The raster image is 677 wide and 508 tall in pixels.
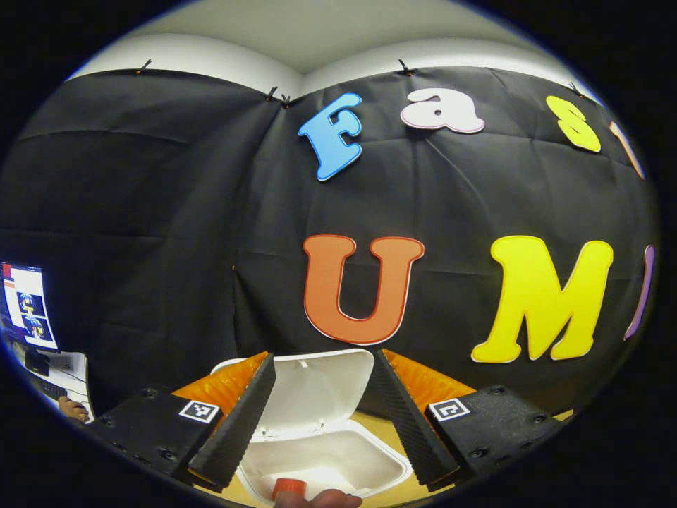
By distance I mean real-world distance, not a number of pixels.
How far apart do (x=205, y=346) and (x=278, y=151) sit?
2.683ft

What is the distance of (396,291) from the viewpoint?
0.475 metres

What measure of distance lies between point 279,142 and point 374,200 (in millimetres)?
469

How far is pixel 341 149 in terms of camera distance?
1.988 feet

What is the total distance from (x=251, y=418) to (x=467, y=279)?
450 mm

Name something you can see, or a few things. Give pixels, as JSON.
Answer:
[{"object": "red pop can", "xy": [288, 487]}, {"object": "small white plastic desktop bin", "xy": [374, 461]}]

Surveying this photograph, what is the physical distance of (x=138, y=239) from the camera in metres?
0.483

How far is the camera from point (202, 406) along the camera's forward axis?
0.057 m

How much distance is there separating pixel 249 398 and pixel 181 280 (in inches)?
26.35

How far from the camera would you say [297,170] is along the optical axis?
2.199ft

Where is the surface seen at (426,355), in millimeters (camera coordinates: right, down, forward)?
(197, 251, 425)

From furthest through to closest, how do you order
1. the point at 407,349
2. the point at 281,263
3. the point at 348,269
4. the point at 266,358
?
the point at 281,263 → the point at 348,269 → the point at 407,349 → the point at 266,358

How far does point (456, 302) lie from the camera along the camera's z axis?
0.410 m

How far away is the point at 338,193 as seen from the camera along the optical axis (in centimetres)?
58.9

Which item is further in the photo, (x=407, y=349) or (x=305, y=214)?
(x=305, y=214)

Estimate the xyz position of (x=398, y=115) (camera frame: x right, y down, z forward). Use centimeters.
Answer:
(17.8, -45.7, 52.2)

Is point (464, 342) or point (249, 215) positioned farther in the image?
point (249, 215)

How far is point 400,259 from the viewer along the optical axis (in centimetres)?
47.9
